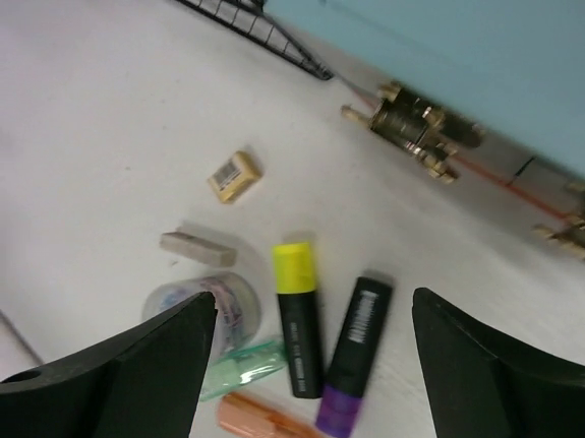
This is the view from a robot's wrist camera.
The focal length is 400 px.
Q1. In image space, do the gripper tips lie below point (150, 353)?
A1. no

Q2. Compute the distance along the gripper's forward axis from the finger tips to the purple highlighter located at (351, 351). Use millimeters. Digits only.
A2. 30

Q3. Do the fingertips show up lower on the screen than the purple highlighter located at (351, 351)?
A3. no

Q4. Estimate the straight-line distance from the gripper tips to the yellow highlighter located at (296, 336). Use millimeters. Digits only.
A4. 123

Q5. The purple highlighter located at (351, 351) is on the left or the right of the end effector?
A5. right

